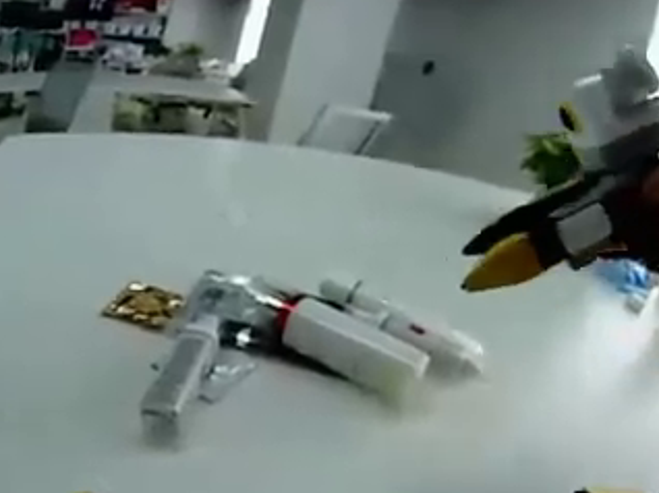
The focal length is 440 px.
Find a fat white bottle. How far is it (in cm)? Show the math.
Pixel: (353, 344)
Edges: (288, 315), (420, 384)
Span in the image = sqrt((420 - 288)**2 + (384 - 315)**2) = 149 px
Real span ~ 12.0 cm
Depth = focal length * real span / span in the image = 440 * 12.0 / 149 = 35.4 cm
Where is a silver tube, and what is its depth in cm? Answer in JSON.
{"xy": [175, 378], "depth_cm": 27.2}
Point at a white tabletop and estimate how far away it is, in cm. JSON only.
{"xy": [303, 487], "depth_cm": 25.9}
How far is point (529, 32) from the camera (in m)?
2.234
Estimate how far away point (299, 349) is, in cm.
36.2
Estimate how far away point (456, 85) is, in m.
2.766
